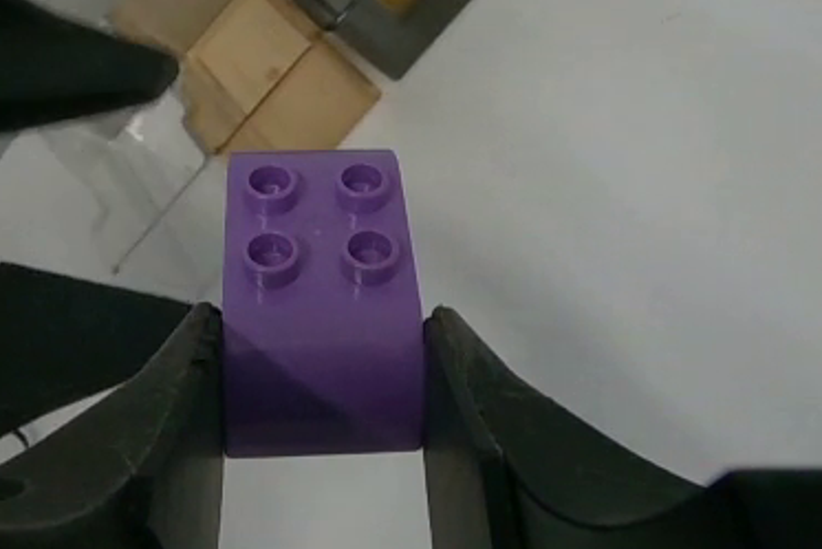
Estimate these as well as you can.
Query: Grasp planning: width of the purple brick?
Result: The purple brick: about 1.2 in.
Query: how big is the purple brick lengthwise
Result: 2.1 in or so.
